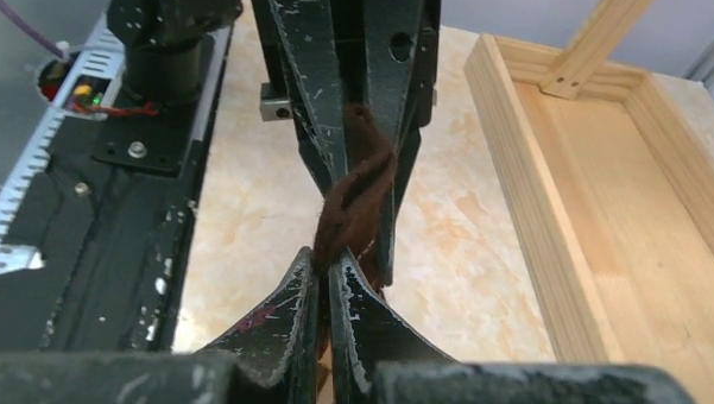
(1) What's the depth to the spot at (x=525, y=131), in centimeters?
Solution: 49.7 cm
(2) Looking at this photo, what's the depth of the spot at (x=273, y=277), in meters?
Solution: 0.383 m
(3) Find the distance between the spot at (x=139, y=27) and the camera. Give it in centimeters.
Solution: 37.6 cm
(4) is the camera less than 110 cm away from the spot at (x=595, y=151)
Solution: Yes
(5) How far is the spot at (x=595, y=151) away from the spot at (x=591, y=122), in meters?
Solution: 0.054 m
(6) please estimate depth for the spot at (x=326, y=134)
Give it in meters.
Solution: 0.176 m
